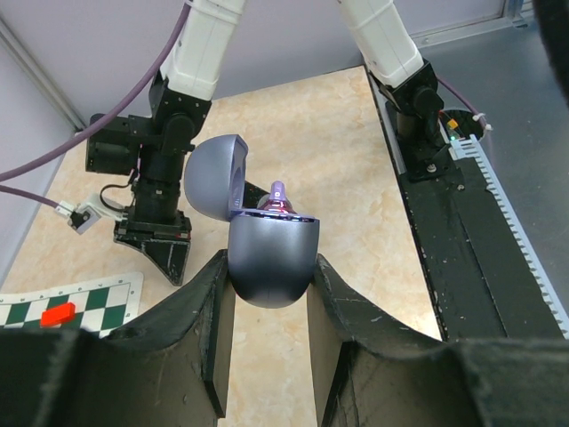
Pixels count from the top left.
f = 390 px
Operator: What's the z-distance of the spot at [28, 64] from the camera?
A. 128.4 cm B. 198.3 cm C. 306.3 cm D. 83.1 cm
Robot: D
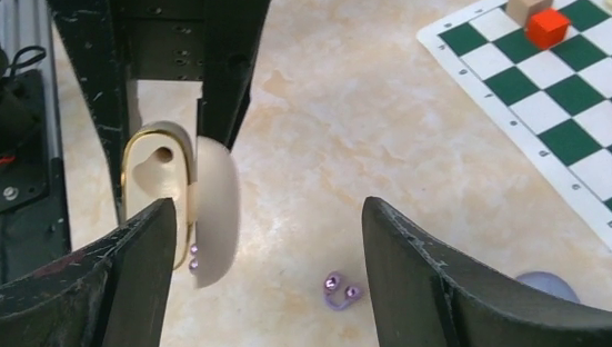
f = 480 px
Operator: What's the z-distance of the spot at [609, 132] from the camera?
A. 15.0 cm B. 24.9 cm C. 41.3 cm D. 9.0 cm
Robot: C
